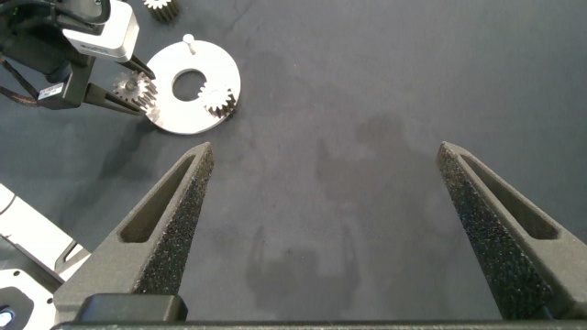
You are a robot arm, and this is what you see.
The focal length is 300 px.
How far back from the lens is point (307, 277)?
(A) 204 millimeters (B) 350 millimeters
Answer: (B) 350 millimeters
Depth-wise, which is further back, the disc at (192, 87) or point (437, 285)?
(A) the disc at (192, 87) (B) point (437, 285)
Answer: (A) the disc at (192, 87)
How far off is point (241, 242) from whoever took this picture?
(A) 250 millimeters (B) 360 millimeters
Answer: (B) 360 millimeters
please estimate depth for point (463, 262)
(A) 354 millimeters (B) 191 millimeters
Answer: (A) 354 millimeters
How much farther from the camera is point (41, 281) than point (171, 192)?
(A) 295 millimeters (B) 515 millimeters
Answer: (A) 295 millimeters
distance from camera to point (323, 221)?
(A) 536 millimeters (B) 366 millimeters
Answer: (B) 366 millimeters
